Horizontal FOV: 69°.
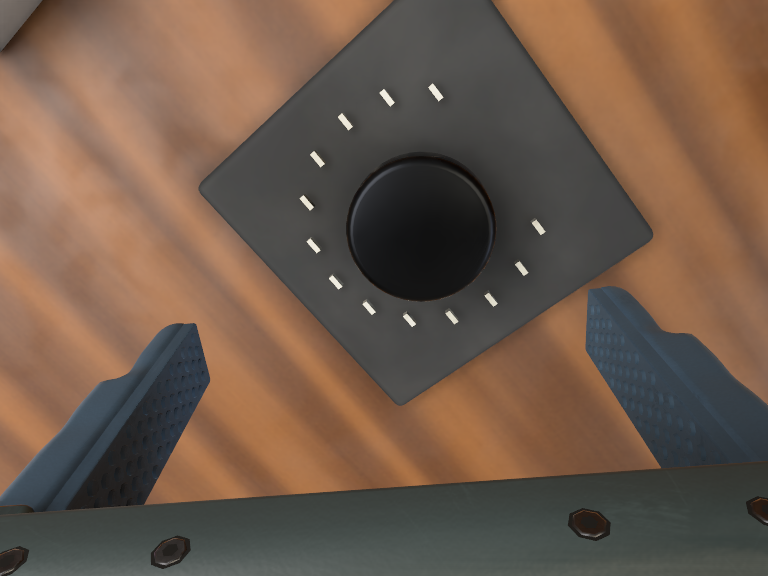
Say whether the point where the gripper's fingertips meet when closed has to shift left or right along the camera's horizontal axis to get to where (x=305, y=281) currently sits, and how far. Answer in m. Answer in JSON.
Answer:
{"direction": "left", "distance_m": 0.035}

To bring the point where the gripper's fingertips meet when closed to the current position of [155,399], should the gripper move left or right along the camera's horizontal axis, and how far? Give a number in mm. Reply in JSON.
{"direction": "left", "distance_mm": 56}

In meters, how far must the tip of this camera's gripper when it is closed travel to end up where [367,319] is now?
0.076

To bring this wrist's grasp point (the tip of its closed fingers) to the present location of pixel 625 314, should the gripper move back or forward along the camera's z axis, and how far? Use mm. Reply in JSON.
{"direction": "back", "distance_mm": 24}

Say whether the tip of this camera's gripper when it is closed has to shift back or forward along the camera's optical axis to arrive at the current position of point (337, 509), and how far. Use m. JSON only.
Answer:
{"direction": "back", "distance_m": 0.091}

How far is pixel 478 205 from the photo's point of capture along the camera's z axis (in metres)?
0.187

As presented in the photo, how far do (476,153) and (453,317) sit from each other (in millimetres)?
66

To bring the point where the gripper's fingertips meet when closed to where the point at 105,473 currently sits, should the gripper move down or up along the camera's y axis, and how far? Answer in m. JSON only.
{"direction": "down", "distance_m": 0.022}

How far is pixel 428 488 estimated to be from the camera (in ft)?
0.243

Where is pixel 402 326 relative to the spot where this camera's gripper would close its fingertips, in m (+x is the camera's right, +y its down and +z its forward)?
(0.006, 0.002, 0.075)

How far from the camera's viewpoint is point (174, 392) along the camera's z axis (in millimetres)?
144

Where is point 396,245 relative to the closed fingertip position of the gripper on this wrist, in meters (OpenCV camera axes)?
(0.002, -0.029, 0.031)

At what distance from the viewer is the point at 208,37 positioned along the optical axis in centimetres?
21.0

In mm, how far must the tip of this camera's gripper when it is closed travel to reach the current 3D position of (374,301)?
73

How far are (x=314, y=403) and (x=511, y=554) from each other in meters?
0.208

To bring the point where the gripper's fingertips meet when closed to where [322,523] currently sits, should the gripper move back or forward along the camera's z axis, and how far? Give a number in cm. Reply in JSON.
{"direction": "back", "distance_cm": 9.3}

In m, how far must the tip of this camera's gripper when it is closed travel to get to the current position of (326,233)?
0.077

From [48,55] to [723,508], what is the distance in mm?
254

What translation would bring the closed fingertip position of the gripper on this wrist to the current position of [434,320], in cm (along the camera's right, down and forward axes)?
(1.9, 0.0, 7.3)

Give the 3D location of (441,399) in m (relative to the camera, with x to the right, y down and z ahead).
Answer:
(0.026, 0.051, 0.258)
